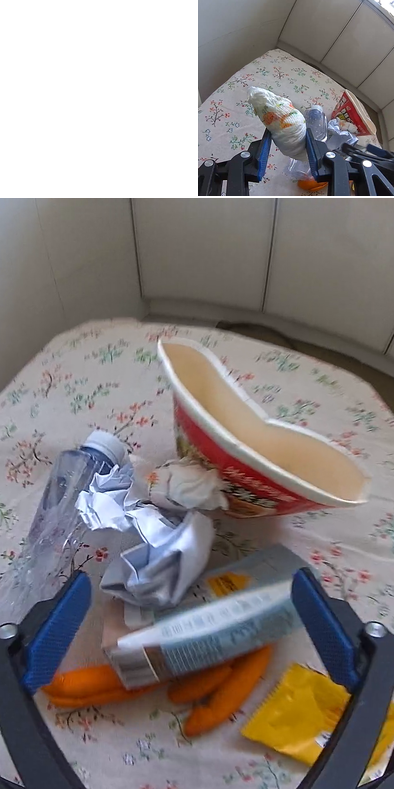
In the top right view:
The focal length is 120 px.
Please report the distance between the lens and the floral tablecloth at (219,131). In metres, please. Around 0.192 metres.
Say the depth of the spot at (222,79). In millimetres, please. The spot at (222,79) sits about 475 millimetres away.
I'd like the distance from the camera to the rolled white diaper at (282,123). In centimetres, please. 9.7 centimetres or so.
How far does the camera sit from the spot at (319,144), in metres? Maybe 0.090 metres.
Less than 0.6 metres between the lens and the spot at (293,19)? No.
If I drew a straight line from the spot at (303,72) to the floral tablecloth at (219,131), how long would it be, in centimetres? Roughly 31.3 centimetres in a straight line.
